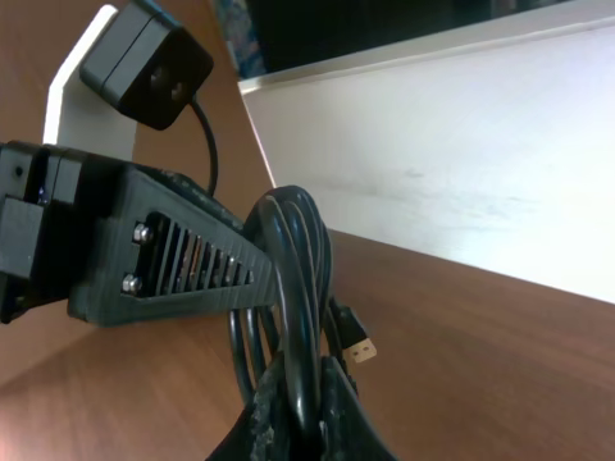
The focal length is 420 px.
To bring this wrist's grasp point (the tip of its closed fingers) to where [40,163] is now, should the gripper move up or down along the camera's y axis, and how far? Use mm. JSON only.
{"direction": "up", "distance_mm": 58}

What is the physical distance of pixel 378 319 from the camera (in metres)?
0.688

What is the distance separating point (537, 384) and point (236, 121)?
2.869 feet

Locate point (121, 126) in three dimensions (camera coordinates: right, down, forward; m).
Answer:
(-0.086, -0.048, 0.191)

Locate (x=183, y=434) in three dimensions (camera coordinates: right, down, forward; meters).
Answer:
(-0.177, 0.292, 0.595)

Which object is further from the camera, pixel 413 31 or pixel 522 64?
pixel 413 31

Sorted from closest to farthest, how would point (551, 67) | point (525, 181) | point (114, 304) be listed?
1. point (114, 304)
2. point (551, 67)
3. point (525, 181)

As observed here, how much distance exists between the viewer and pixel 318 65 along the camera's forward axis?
82.9 cm

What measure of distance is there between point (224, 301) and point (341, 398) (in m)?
0.107

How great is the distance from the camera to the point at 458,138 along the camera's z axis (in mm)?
632

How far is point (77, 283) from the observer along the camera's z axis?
0.167 metres

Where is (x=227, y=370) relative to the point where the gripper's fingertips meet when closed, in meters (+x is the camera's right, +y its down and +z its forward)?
(-0.133, 0.198, 0.596)

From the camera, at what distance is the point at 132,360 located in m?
0.800

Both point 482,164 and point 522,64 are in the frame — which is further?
point 482,164

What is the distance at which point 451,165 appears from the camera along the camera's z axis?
66.7cm

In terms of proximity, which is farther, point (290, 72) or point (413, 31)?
point (290, 72)

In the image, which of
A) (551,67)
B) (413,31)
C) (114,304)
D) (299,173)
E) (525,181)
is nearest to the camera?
(114,304)

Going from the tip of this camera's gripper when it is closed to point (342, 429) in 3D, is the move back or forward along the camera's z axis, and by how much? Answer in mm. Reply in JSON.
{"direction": "back", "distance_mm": 33}

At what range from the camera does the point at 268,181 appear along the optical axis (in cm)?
116.0

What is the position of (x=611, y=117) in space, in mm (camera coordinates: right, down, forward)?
(344, -128, 461)

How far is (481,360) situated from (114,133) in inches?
20.81

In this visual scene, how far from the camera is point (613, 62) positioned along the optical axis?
1.428ft

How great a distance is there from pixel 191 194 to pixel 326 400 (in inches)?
5.35

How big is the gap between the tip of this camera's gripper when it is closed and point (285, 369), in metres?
0.016

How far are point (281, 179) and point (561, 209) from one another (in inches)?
28.01

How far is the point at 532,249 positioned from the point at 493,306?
0.105 meters

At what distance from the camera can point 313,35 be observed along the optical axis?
3.428 ft
